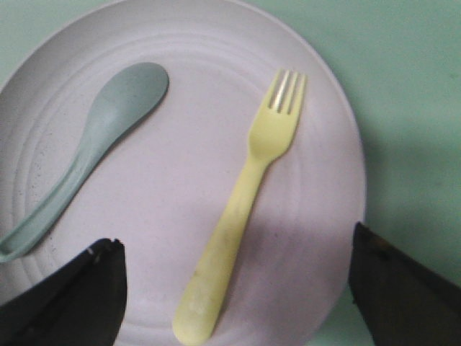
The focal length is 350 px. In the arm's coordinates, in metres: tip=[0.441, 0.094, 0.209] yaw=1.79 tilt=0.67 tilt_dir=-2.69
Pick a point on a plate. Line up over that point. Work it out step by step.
Plate: at (155, 194)
Going straight down, the gripper lands at: (263, 265)
Error right in the picture: about -0.063 m
Error up in the picture: about 0.042 m
Picture right, in the arm's axes = (cos(yaw), sin(yaw)) = (cos(1.79), sin(1.79)) = (-0.217, 0.976)
Picture up, in the arm's axes = (-sin(yaw), cos(yaw)) = (-0.976, -0.217)
Move = error right * picture right + error up * picture up = -0.063 * (-0.217, 0.976) + 0.042 * (-0.976, -0.217) = (-0.027, -0.071) m
Target = tip + move = (0.441, 0.094) + (-0.027, -0.071) = (0.414, 0.023) m
Distance to move = sqrt((-0.027)^2 + (-0.071)^2) = 0.076 m
Lined up to begin with (within 0.02 m)? 0.076 >= 0.02, so no
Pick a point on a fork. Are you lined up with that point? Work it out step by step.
Fork: at (272, 130)
Going straight down, the gripper lands at: (263, 265)
Error right in the picture: about 0.009 m
Error up in the picture: about 0.076 m
Picture right, in the arm's axes = (cos(yaw), sin(yaw)) = (cos(1.79), sin(1.79)) = (-0.217, 0.976)
Picture up, in the arm's axes = (-sin(yaw), cos(yaw)) = (-0.976, -0.217)
Move = error right * picture right + error up * picture up = 0.009 * (-0.217, 0.976) + 0.076 * (-0.976, -0.217) = (-0.076, -0.008) m
Target = tip + move = (0.441, 0.094) + (-0.076, -0.008) = (0.365, 0.086) m
Distance to move = sqrt((-0.076)^2 + (-0.008)^2) = 0.076 m
Lined up (within 0.02 m)? 0.076 >= 0.02, so no
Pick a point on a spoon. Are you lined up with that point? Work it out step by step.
Spoon: at (137, 89)
Going straight down, the gripper lands at: (263, 265)
Error right in the picture: about -0.072 m
Error up in the picture: about 0.104 m
Picture right, in the arm's axes = (cos(yaw), sin(yaw)) = (cos(1.79), sin(1.79)) = (-0.217, 0.976)
Picture up, in the arm's axes = (-sin(yaw), cos(yaw)) = (-0.976, -0.217)
Move = error right * picture right + error up * picture up = -0.072 * (-0.217, 0.976) + 0.104 * (-0.976, -0.217) = (-0.086, -0.093) m
Target = tip + move = (0.441, 0.094) + (-0.086, -0.093) = (0.355, 0.001) m
Distance to move = sqrt((-0.086)^2 + (-0.093)^2) = 0.127 m
Lined up (within 0.02 m)? 0.127 >= 0.02, so no
